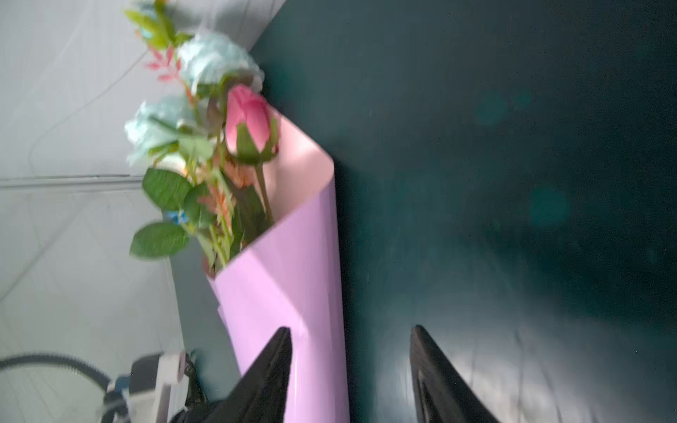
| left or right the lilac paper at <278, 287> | left |
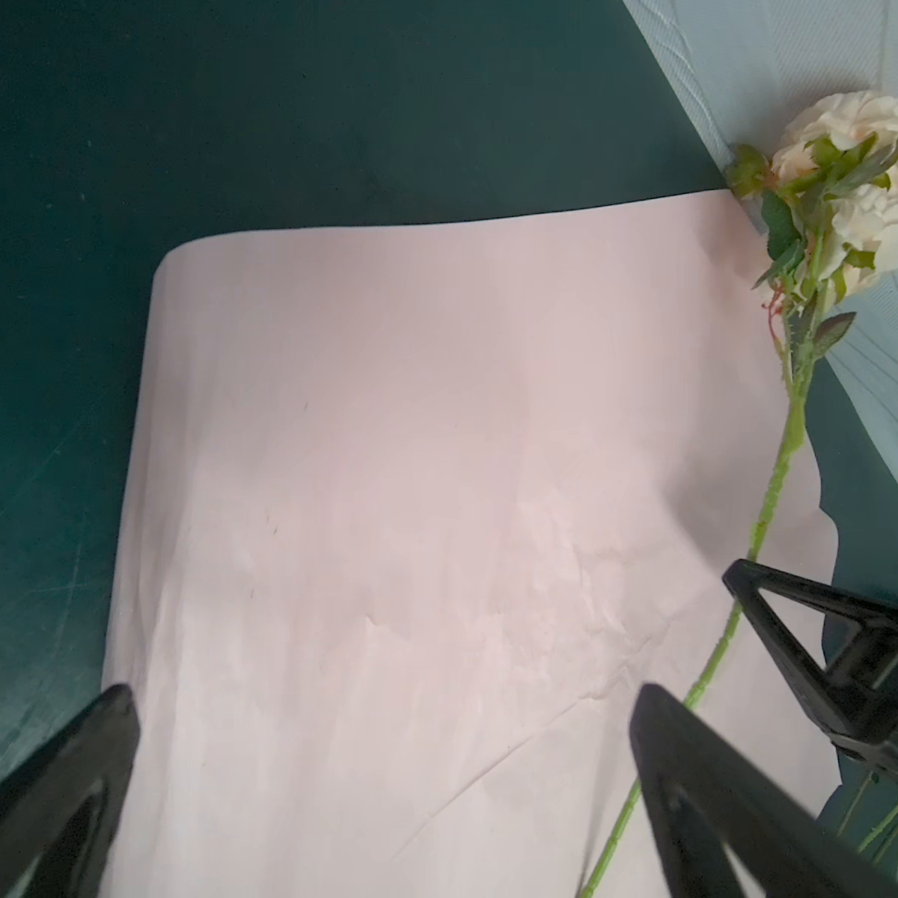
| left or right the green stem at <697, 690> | right |
